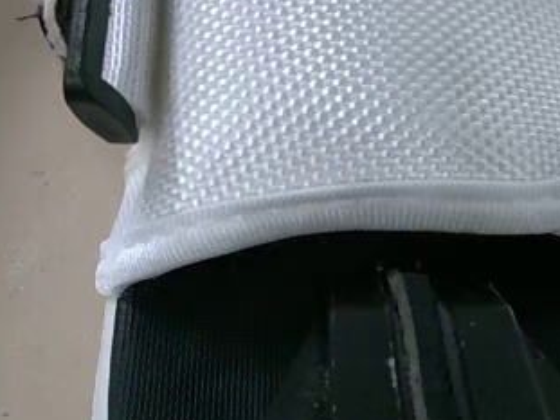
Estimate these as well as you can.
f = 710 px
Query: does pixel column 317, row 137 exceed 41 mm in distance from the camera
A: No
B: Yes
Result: B
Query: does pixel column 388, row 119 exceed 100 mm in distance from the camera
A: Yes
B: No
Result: B
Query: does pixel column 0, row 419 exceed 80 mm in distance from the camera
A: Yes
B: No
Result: A
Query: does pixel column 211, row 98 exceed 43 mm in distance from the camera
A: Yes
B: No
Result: A
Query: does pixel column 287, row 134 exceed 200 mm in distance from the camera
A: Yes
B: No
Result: B
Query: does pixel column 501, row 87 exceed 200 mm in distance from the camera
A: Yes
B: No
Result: B
